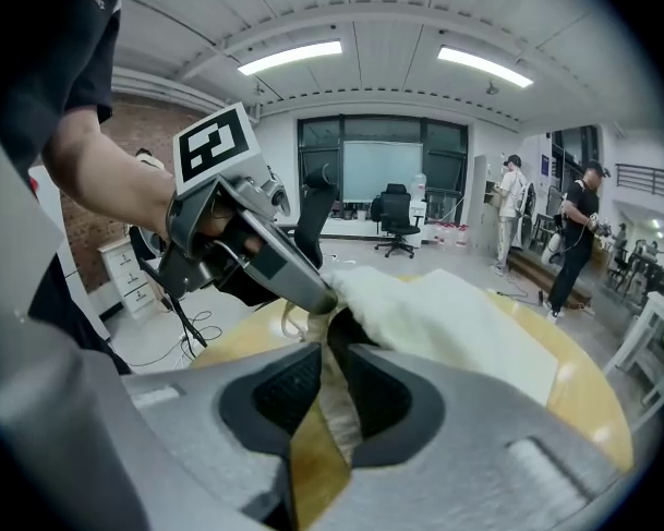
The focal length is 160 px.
Of the spot at (468, 221) and the spot at (288, 181), which one is farther from the camera?
Answer: the spot at (288, 181)
Of the spot at (462, 233) and the spot at (304, 117), which one is farther from the camera?
Answer: the spot at (304, 117)
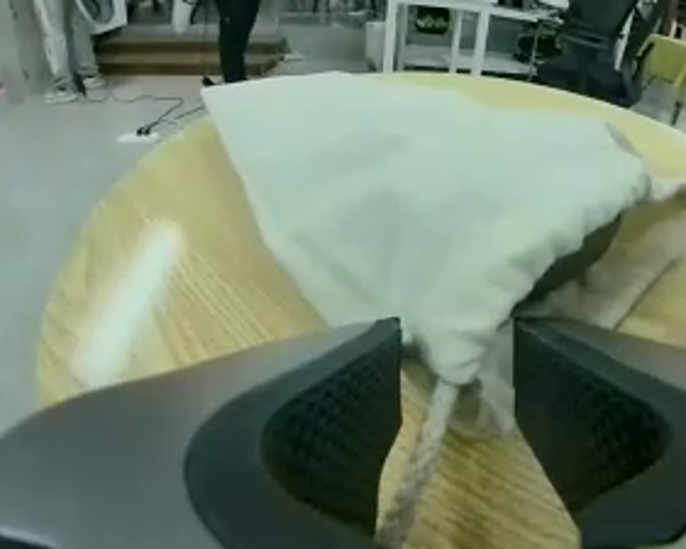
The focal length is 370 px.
Of the spot at (120, 233) and the spot at (164, 130), which one is farther from the camera?
Answer: the spot at (164, 130)
Of the spot at (230, 30) and the spot at (262, 333), which one is farther from the camera?
Answer: the spot at (230, 30)
